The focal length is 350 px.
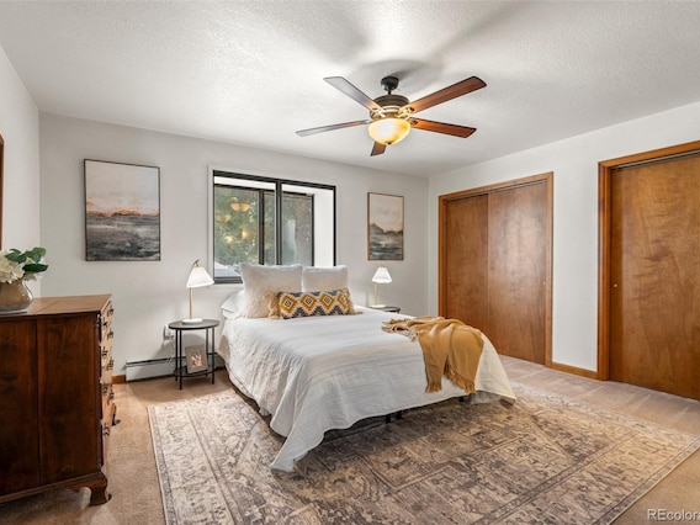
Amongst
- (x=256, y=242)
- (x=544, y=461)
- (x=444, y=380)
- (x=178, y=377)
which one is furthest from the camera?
(x=256, y=242)

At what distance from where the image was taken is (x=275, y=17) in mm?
1872

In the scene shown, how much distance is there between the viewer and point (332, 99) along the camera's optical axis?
2.82 meters

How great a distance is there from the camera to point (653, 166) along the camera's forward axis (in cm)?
337

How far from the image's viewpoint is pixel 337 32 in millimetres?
2005

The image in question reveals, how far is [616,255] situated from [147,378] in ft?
15.7

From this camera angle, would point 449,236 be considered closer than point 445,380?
No

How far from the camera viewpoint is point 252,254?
407 cm

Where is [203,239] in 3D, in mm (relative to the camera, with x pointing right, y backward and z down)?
(-1577, -3696, -244)

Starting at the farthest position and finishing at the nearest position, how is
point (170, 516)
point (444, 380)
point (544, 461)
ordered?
point (444, 380) > point (544, 461) > point (170, 516)

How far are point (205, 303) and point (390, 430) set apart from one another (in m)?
2.33

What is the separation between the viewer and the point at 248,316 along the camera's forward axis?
10.8 feet

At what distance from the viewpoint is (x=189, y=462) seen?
198cm

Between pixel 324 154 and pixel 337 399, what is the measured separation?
10.2ft

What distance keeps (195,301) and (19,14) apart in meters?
2.54

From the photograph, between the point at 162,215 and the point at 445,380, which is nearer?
the point at 445,380

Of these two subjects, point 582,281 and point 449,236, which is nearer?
point 582,281

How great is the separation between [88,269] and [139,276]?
16.8 inches

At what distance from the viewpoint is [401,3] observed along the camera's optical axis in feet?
5.91

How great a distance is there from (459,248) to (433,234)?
0.50 meters

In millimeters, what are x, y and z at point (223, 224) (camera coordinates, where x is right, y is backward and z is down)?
(-1439, -3907, -424)

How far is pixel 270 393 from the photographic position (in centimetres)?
232

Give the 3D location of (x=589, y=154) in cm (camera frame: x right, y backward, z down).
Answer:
(243, -372, -110)
